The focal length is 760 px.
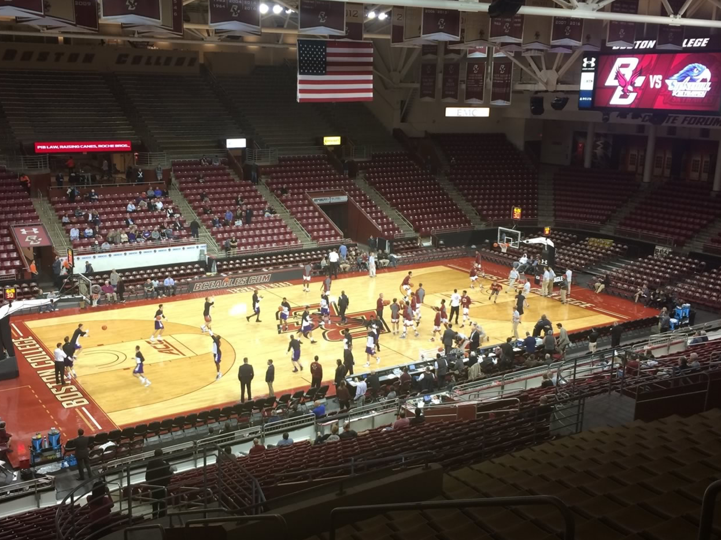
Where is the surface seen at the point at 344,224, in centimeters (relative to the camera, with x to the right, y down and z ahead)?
(-86, -239, 3966)

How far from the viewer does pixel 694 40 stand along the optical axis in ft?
97.1

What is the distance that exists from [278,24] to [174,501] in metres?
27.0

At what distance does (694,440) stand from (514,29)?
13.8 m

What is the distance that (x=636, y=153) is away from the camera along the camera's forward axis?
4191 centimetres

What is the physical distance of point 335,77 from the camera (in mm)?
22699

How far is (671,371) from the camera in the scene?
15.1 meters

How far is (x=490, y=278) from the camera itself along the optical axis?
33.7m

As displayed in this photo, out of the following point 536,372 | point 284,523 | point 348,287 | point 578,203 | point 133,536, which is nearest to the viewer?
point 284,523

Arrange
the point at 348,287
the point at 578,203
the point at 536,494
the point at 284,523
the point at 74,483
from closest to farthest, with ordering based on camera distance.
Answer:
the point at 284,523
the point at 536,494
the point at 74,483
the point at 348,287
the point at 578,203

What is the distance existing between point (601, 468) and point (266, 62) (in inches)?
1603

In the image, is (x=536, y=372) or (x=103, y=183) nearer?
(x=536, y=372)

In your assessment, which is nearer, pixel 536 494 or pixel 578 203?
pixel 536 494

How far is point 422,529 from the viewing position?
6.62 m

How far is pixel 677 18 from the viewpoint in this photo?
833 inches

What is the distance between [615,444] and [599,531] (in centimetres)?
477

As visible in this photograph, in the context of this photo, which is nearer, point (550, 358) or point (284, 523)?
point (284, 523)

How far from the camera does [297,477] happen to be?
1125 cm

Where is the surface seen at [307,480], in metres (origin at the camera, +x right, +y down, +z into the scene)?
(-0.64, 2.56, 9.18)

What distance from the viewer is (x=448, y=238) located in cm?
3897

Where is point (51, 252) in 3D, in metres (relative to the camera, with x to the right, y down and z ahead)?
(-12.23, -0.69, 29.40)

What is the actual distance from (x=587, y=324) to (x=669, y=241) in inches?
384

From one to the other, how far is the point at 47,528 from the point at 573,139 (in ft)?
128
